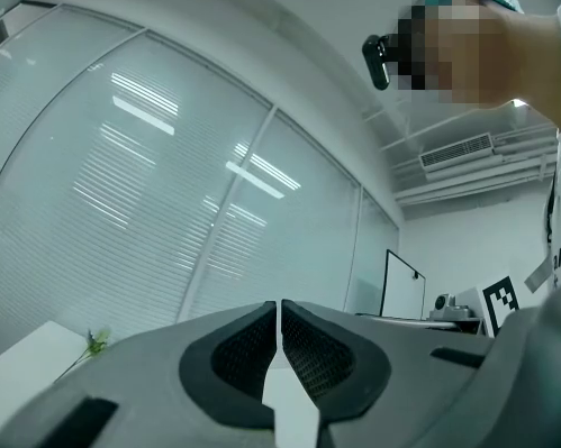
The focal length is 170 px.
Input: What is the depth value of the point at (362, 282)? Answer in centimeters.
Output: 141.3 centimeters
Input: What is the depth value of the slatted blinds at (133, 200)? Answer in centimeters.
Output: 54.8 centimeters
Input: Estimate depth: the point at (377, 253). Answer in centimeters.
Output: 163.7 centimeters
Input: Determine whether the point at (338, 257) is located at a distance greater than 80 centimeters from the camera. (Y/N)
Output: Y
